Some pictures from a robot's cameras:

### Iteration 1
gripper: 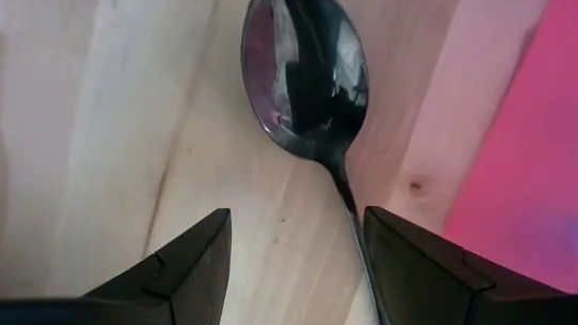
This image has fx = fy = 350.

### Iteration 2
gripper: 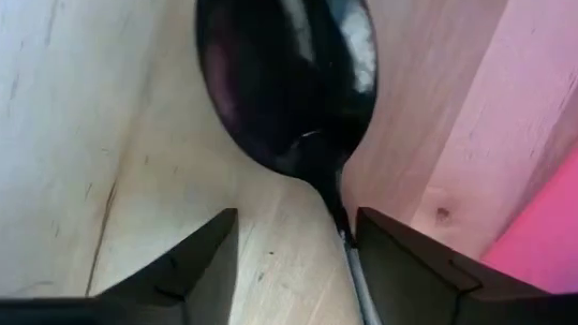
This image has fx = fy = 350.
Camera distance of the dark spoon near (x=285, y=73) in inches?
Approximately 3.9 inches
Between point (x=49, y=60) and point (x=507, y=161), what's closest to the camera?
Point (x=49, y=60)
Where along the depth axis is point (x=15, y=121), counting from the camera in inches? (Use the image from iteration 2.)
Approximately 3.8 inches
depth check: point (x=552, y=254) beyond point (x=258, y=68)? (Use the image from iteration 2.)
Yes
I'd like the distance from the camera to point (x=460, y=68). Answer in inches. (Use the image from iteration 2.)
Approximately 4.1 inches
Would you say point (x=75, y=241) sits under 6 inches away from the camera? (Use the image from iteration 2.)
Yes
